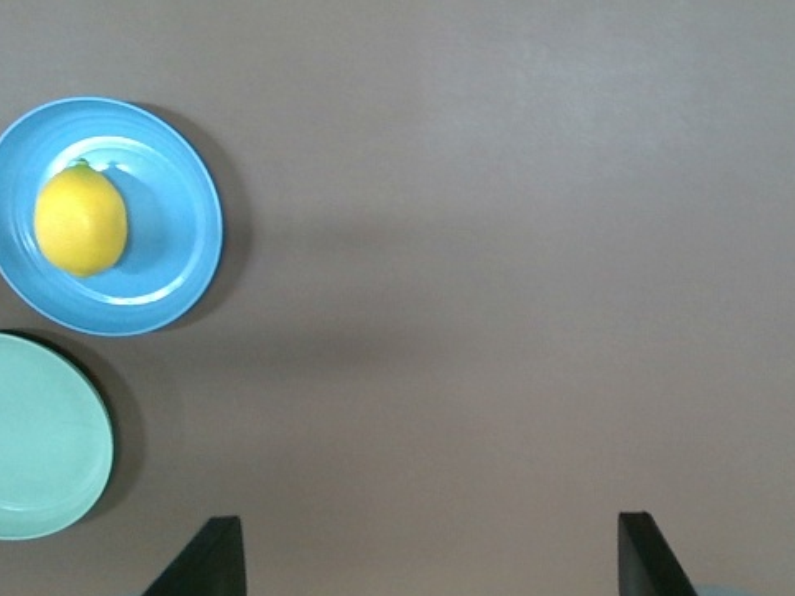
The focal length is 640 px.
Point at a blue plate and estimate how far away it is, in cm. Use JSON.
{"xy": [165, 270], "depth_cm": 54.3}
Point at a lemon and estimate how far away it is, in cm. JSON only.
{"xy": [81, 213], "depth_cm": 48.4}
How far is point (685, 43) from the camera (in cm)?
52.0
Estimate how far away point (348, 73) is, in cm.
52.2
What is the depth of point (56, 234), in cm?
48.3
